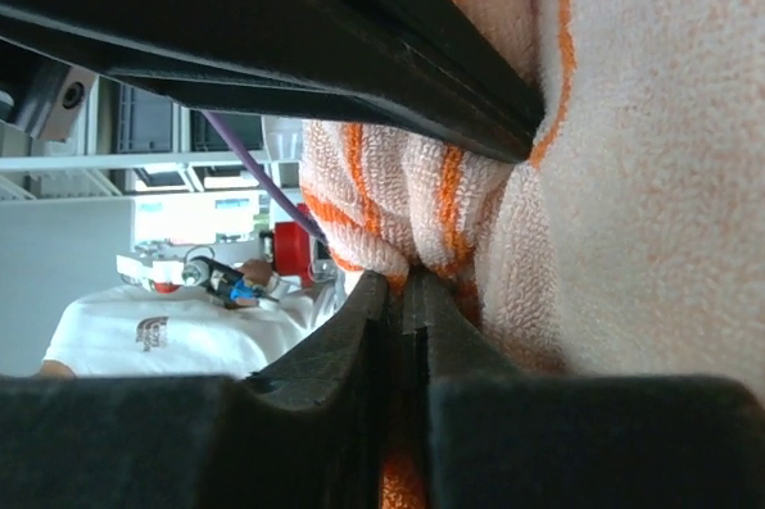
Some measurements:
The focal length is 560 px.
* **end effector lateral offset to the towel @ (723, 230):** 0.04m to the right
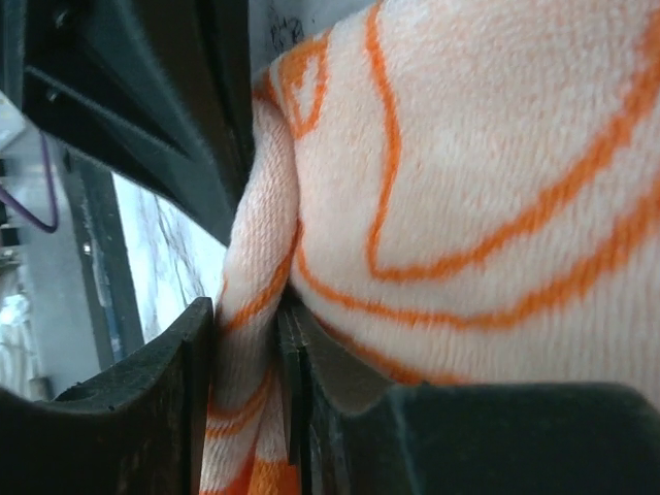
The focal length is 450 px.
* **end effector lateral offset to the towel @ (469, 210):** 0.04m to the right
